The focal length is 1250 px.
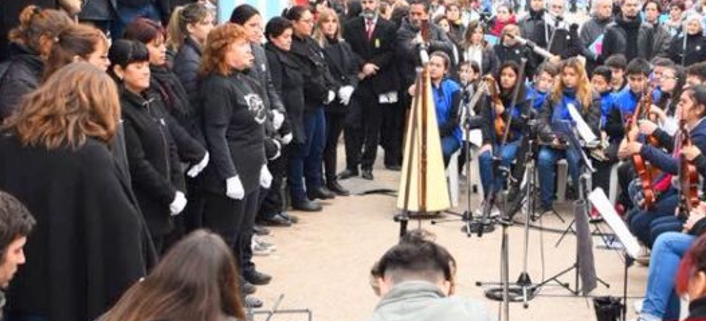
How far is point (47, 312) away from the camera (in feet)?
17.8

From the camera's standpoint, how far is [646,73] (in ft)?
37.7

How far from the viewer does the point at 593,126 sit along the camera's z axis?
1141 centimetres

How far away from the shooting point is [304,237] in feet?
35.3

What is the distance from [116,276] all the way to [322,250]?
189 inches

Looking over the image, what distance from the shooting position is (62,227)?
5371 millimetres

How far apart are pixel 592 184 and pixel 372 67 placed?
284 centimetres

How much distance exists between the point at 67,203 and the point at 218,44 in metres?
3.09

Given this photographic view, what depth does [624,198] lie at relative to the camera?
11.3 m

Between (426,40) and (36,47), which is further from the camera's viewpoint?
(426,40)

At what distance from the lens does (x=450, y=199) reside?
12.3m

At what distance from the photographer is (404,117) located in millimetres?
14279

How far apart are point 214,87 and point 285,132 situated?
7.21ft

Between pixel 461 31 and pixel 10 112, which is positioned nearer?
pixel 10 112

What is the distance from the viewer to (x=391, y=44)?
13.5 m

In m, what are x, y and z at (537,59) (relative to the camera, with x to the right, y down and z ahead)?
(2.21, -1.21, 14.86)

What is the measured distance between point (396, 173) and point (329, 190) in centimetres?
171

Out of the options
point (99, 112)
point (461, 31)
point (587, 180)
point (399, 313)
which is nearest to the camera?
point (399, 313)

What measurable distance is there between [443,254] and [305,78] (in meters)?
7.16

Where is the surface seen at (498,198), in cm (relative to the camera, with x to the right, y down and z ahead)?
(141, 36, 1202)

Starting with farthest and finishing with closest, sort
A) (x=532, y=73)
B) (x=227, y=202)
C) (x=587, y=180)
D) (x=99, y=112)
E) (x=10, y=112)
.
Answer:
(x=532, y=73)
(x=587, y=180)
(x=227, y=202)
(x=10, y=112)
(x=99, y=112)

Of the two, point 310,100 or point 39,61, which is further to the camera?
point 310,100

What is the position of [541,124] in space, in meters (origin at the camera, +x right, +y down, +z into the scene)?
(1.56, -0.30, 10.26)
